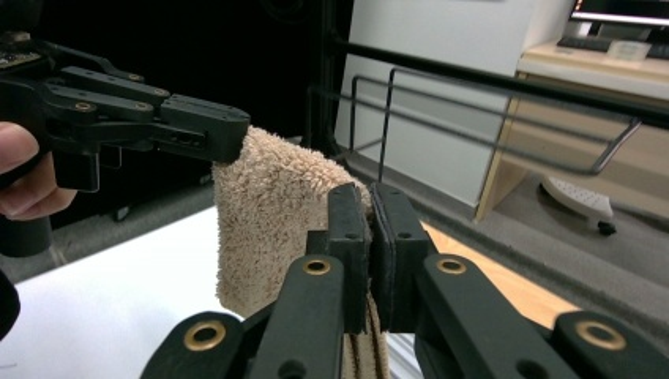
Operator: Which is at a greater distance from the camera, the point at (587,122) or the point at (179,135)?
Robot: point at (587,122)
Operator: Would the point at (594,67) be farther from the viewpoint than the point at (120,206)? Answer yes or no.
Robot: no
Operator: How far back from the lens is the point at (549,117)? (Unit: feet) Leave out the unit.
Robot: 4.0
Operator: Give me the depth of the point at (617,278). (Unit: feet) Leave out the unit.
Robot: 4.2
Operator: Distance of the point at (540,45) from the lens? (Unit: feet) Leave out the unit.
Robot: 4.1
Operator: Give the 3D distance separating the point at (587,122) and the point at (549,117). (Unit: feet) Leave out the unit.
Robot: 0.4
